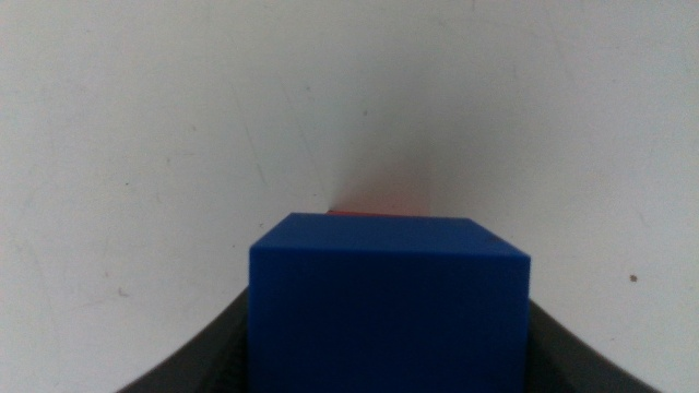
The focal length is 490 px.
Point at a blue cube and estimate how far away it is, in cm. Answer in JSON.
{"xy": [389, 311], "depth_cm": 9.0}
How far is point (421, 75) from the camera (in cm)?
23.1
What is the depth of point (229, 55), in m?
0.227
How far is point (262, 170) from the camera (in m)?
0.227
